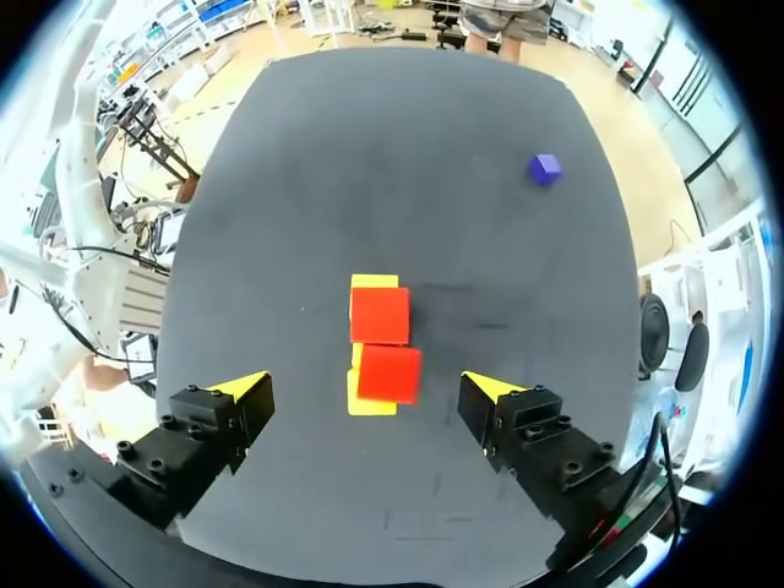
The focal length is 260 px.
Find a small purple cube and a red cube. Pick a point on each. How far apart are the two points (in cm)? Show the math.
Small purple cube: pixel (545, 170), depth ~ 24.5 cm
Red cube: pixel (390, 370), depth ~ 12.8 cm
Difference across the image ~ 27.2 cm
Depth difference = 24.5 - 12.8 = 11.7 cm
Straight-line distance = sqrt(difference across the image**2 + depth difference**2) = sqrt(27.2**2 + 11.7**2) = 29.6 cm
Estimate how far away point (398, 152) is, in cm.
29.3
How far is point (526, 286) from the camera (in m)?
0.246
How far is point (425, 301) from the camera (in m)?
0.252
